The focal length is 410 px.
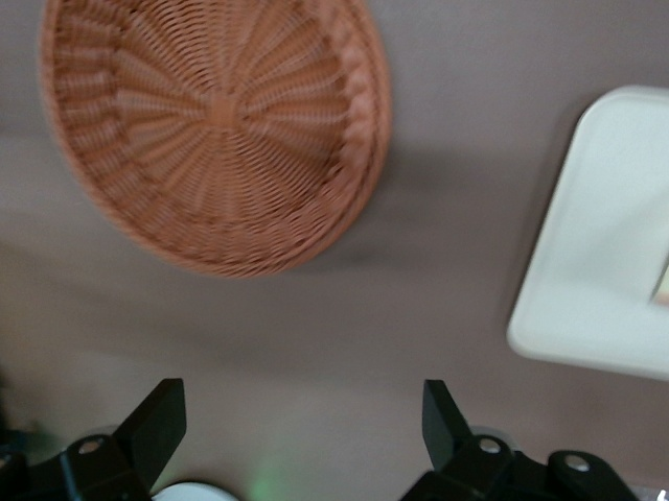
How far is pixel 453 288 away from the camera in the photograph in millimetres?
423

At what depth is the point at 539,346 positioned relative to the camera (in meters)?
0.434

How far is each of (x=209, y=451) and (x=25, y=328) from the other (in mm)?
291

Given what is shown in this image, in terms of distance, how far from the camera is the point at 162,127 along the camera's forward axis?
1.265 ft

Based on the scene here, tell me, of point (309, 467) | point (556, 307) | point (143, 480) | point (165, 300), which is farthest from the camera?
point (309, 467)

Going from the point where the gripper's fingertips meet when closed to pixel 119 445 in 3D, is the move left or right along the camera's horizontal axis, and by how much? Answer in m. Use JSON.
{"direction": "left", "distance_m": 0.048}

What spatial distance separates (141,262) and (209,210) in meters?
0.119

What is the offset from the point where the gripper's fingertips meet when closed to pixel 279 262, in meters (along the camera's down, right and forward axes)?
(-0.046, -0.041, 0.207)

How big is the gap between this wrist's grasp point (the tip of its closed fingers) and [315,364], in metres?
0.331

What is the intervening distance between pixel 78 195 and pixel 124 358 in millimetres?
214

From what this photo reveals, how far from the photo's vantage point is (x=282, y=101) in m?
0.363

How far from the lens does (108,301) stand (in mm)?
484

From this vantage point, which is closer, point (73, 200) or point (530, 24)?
point (530, 24)

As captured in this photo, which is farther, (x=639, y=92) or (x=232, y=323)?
(x=232, y=323)

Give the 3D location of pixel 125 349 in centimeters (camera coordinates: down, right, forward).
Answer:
(11.8, -26.8, 51.1)

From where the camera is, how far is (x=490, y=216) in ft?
1.274

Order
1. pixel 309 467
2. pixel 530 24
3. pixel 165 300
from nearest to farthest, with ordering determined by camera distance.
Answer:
pixel 530 24, pixel 165 300, pixel 309 467

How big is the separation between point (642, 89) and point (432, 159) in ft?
0.573

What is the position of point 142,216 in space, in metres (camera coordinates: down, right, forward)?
(-0.038, -0.188, 0.390)

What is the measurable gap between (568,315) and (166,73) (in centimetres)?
45.9

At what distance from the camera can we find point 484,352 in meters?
0.449

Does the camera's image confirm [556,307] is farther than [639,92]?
Yes

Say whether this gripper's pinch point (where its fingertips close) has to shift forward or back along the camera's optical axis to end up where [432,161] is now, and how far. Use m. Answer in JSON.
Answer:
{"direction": "forward", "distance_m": 0.211}

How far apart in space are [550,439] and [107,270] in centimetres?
56.3

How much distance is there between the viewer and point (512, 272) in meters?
0.409

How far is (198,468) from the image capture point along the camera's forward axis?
58.4cm

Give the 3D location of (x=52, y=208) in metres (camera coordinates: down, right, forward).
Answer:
(-0.053, -0.313, 0.443)
